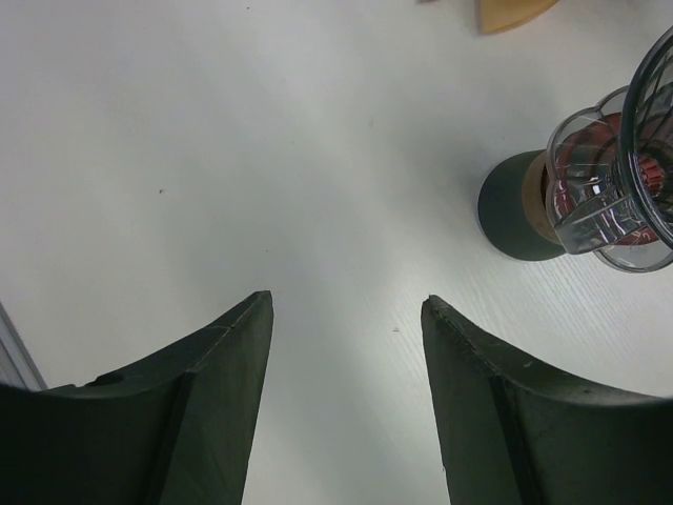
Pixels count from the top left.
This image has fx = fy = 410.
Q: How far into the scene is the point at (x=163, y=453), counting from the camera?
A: 6 centimetres
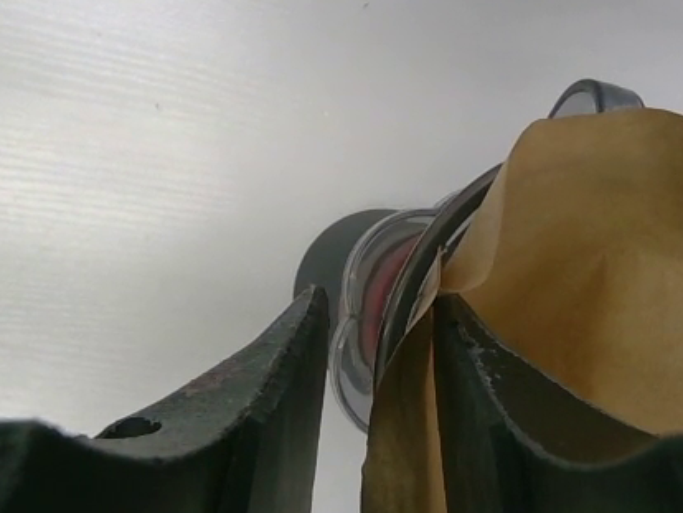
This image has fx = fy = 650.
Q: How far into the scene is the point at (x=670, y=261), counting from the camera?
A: 14 centimetres
